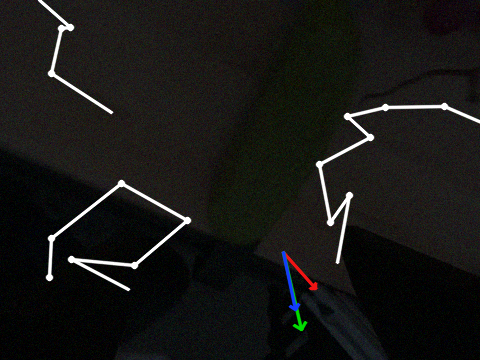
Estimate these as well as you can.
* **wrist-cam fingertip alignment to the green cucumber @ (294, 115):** right: 27 millimeters and up: 31 millimeters
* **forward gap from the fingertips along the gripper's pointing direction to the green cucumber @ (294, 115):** 59 millimeters
